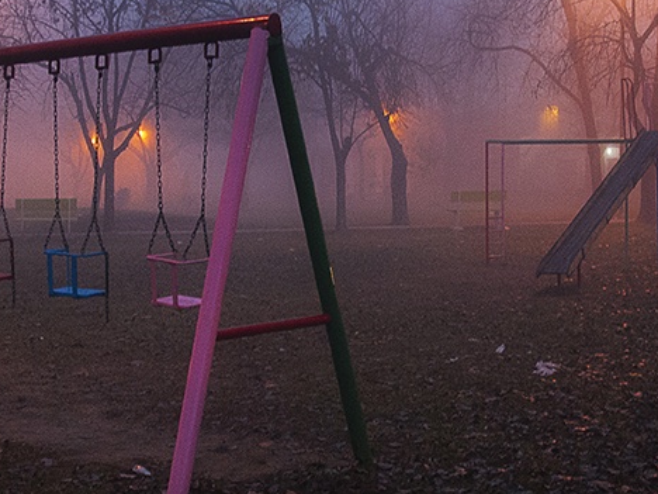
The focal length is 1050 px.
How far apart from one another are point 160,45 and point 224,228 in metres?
1.45

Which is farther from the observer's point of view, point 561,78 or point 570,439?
point 561,78

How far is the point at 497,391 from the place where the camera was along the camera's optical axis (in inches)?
351

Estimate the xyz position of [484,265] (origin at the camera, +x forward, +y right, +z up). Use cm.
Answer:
(2024, 299, -32)

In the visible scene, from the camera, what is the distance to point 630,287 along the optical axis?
15.8 metres

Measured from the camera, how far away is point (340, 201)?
3272 cm

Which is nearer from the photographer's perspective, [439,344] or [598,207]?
[439,344]

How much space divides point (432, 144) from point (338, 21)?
25.6 meters

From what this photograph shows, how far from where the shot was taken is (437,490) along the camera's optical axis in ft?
20.5

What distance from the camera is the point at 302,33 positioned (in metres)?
34.9

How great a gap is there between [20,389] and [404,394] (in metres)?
3.41

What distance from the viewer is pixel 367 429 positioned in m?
7.47

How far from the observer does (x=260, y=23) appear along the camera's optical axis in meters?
5.93

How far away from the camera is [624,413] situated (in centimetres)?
807

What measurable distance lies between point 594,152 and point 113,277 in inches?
784

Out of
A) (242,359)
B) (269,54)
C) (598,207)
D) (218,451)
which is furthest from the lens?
(598,207)

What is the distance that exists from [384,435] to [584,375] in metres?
2.79

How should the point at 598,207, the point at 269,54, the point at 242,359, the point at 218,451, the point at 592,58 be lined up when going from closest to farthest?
1. the point at 269,54
2. the point at 218,451
3. the point at 242,359
4. the point at 598,207
5. the point at 592,58

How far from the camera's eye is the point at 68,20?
29.9 metres

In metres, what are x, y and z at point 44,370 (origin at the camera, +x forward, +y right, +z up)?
(10.43, -2.75, -1.17)

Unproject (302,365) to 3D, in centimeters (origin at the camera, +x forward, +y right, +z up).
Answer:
(1038, -25, -112)

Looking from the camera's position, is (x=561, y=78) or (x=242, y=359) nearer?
(x=242, y=359)

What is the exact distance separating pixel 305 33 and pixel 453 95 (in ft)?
42.6
